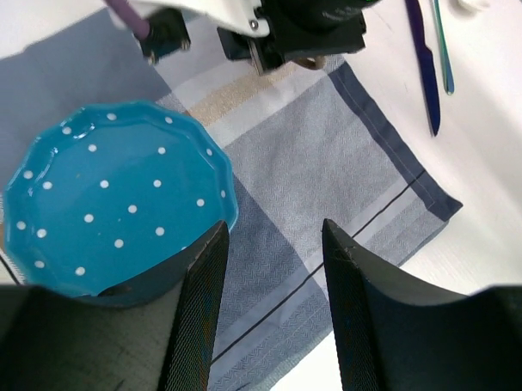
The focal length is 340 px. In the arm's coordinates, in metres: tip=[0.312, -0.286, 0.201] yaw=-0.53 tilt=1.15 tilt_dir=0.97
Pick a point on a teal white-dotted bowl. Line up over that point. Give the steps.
Teal white-dotted bowl: pixel (113, 202)
Going straight down, the gripper lands at: (244, 255)
Error right in the picture ≈ -0.123 m
Error up in the picture ≈ 0.046 m
Picture right, in the arm's axes = (cos(yaw), sin(yaw)) = (cos(-0.53), sin(-0.53)) = (0.863, -0.506)
Picture up, in the arm's axes = (-sin(yaw), cos(yaw)) = (0.506, 0.863)
Move = error right × picture right + error up × picture up = -0.123 × (0.863, -0.506) + 0.046 × (0.506, 0.863) = (-0.083, 0.102) m
Goal = tip + move = (0.312, -0.286) + (-0.083, 0.102) = (0.229, -0.184) m
Distance to move = √((-0.083)² + 0.102²) = 0.132 m
Lined up before the move (within 0.02 m)? 0.132 ≥ 0.02, so no
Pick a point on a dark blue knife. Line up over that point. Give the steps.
Dark blue knife: pixel (421, 56)
Going straight down, the gripper lands at: (244, 255)
Error right in the picture ≈ 0.215 m
Error up in the picture ≈ 0.245 m
Picture right, in the arm's axes = (cos(yaw), sin(yaw)) = (cos(-0.53), sin(-0.53)) = (0.863, -0.506)
Picture up, in the arm's axes = (-sin(yaw), cos(yaw)) = (0.506, 0.863)
Move = error right × picture right + error up × picture up = 0.215 × (0.863, -0.506) + 0.245 × (0.506, 0.863) = (0.310, 0.103) m
Goal = tip + move = (0.312, -0.286) + (0.310, 0.103) = (0.622, -0.183) m
Distance to move = √(0.310² + 0.103²) = 0.327 m
Lined up before the move (within 0.02 m)? 0.327 ≥ 0.02, so no
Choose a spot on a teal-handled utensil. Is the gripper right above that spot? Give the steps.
Teal-handled utensil: pixel (440, 39)
Going straight down, the gripper lands at: (244, 255)
Error right in the picture ≈ 0.245 m
Error up in the picture ≈ 0.274 m
Picture right, in the arm's axes = (cos(yaw), sin(yaw)) = (cos(-0.53), sin(-0.53)) = (0.863, -0.506)
Picture up, in the arm's axes = (-sin(yaw), cos(yaw)) = (0.506, 0.863)
Move = error right × picture right + error up × picture up = 0.245 × (0.863, -0.506) + 0.274 × (0.506, 0.863) = (0.350, 0.112) m
Goal = tip + move = (0.312, -0.286) + (0.350, 0.112) = (0.662, -0.174) m
Distance to move = √(0.350² + 0.112²) = 0.367 m
Lined up (within 0.02 m)? 0.367 ≥ 0.02, so no
